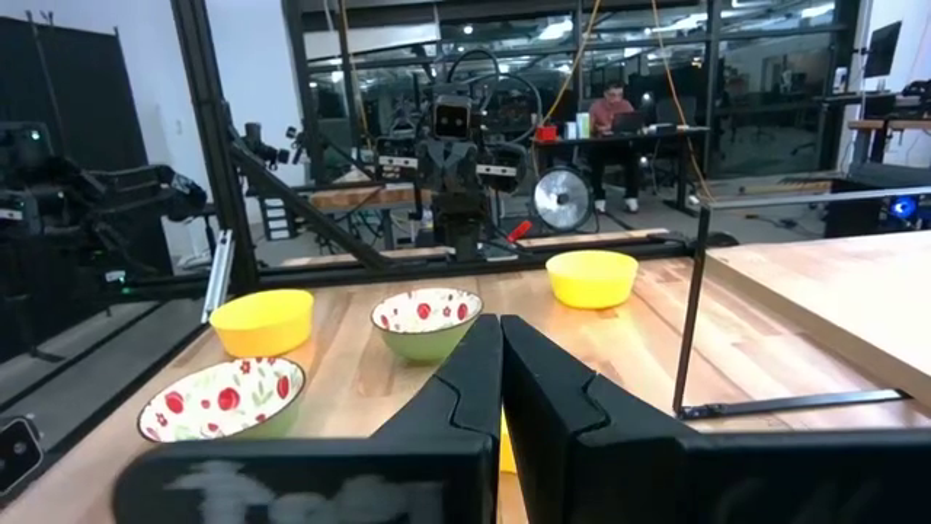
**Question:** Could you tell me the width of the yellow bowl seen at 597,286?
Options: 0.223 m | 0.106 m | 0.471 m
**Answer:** 0.106 m

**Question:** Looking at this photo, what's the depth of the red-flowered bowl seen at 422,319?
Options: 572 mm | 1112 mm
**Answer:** 572 mm

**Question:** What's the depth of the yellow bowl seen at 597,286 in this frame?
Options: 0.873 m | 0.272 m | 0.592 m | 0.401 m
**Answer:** 0.592 m

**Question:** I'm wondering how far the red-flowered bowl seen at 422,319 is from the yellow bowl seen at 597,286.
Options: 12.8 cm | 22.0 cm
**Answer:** 22.0 cm

